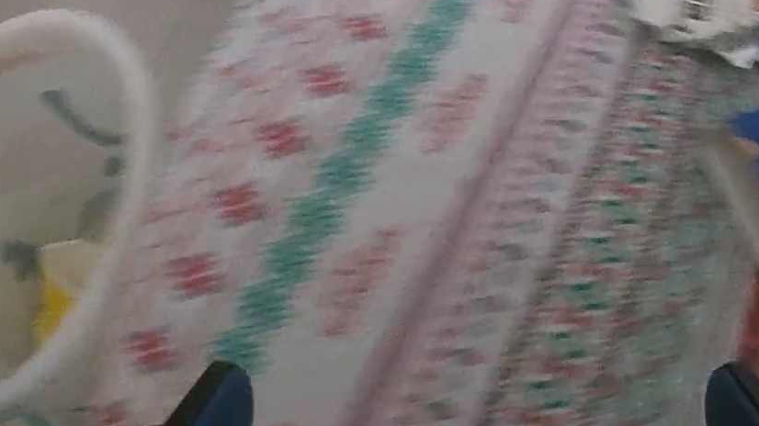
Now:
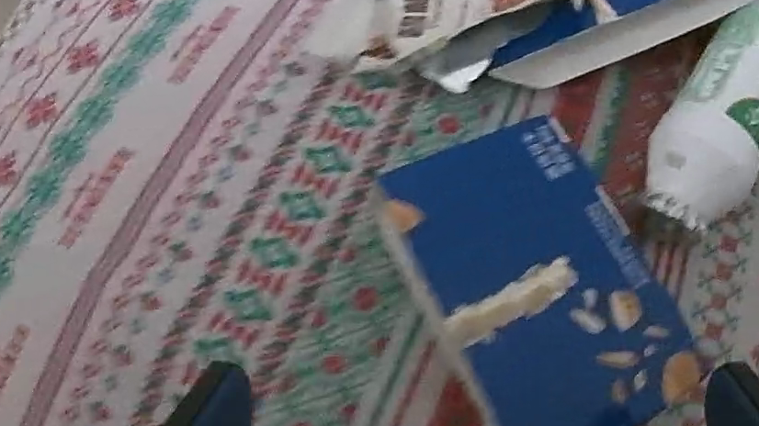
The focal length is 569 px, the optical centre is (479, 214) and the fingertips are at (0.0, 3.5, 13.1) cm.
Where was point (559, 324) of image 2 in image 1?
out of view
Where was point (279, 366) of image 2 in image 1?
[654, 259]
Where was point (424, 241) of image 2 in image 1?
out of view
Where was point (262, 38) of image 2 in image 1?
out of view
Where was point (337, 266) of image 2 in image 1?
[680, 185]
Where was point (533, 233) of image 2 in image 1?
out of view
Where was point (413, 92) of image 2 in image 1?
[701, 62]
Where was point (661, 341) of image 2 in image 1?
out of view
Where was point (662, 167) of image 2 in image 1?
out of view
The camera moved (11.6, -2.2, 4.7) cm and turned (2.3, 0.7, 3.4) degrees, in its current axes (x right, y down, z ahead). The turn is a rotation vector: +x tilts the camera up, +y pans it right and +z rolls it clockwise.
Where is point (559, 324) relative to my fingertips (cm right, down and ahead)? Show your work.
In image 1: out of view, so can't triangulate
Estimated depth ≈ 14.0 cm
Right of the camera = (x − centre x) × depth / focal length = (559 − 479) × 14.0 / 569 = 2.0 cm
Down from the camera = (y − centre y) × depth / focal length = (324 − 214) × 14.0 / 569 = 2.7 cm
Offset = (right, down, depth) − fingertips = (2.0, 2.7, 14.0) − (0.0, 3.5, 13.1) = (2.0, -0.8, 0.9) cm
Would closing now pinch that exact spot? maybe
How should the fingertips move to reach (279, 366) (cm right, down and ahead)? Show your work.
In image 1: (654, 259)
Lens distortion: large, but it mostly cancels out here
With the camera's turn undone = (654, 259) rotated by (-2.3, -0.7, -3.4) degrees = (650, 272)
Parallax in x = 650 − 279 = 371 px
Pixels from centre = 650 − 479 = 171 px
Depth = (focal length × move right − pixels from centre × move ahead) / parallax = (569 × 11.6 − 171 × 4.7) / 371 = (6600.4 − 803.7) / 371 = 5796.7 / 371 = 15.6 cm
Right of the camera ≈ -5.9 cm
Down from the camera ≈ 4.5 cm
Offset = (right, down, depth) − fingertips = (-5.9, 4.5, 15.6) − (0.0, 3.5, 13.1) = (-5.9, 1.0, 2.5) cm
Would closing now pinch that exact spot? no
